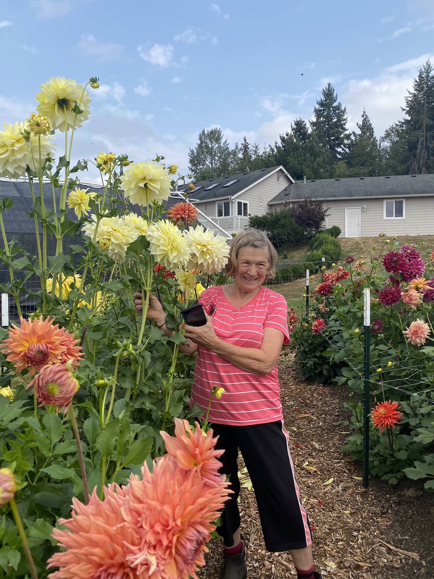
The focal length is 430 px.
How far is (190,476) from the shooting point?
53 cm

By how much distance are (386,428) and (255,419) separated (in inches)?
51.8

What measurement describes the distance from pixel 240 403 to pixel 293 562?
0.81m

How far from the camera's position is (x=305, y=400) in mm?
4668

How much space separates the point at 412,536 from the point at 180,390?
5.99ft

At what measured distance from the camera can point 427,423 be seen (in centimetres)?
255

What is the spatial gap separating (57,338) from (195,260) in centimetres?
81

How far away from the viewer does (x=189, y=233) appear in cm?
159

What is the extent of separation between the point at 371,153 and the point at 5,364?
49289 mm

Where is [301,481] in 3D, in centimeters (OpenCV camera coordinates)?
(62, 142, 315)

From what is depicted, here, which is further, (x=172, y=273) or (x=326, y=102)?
(x=326, y=102)

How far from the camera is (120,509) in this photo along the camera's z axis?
1.62ft

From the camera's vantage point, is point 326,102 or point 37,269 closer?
point 37,269

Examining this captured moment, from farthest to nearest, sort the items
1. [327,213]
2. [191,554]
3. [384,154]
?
[384,154]
[327,213]
[191,554]

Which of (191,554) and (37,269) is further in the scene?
(37,269)

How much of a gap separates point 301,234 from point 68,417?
866 inches

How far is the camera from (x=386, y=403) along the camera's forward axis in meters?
2.63

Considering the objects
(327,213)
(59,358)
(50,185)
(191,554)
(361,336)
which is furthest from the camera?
(327,213)

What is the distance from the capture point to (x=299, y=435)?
12.8ft

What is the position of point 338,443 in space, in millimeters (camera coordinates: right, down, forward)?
(1047, 1328, 3689)

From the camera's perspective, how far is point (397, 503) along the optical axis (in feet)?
9.18

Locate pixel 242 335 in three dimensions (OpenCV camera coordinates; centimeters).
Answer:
(12, 22, 200)

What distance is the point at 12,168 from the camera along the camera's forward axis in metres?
1.47
